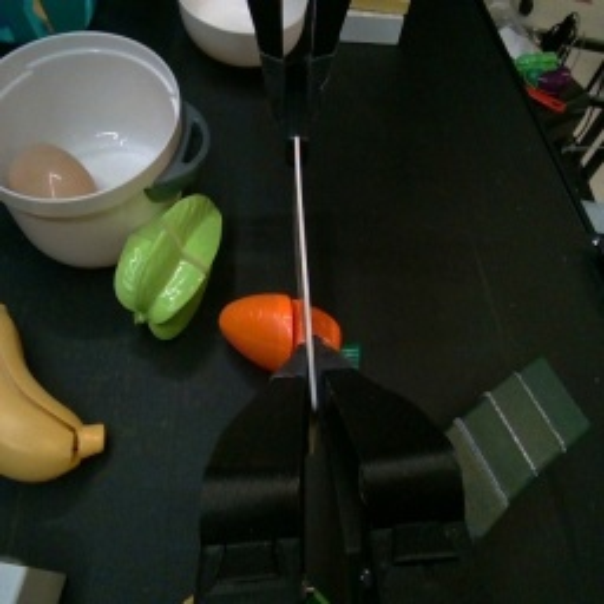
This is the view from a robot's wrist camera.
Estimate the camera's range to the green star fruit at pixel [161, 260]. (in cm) Roughly 19.8 centimetres.
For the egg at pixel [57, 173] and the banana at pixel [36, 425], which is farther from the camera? The egg.
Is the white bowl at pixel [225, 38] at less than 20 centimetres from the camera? No.
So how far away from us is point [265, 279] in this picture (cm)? Roughly 25.3 centimetres.
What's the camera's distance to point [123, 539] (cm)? Roughly 18.0 centimetres.
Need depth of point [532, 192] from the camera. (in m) Roughly 0.333 metres.
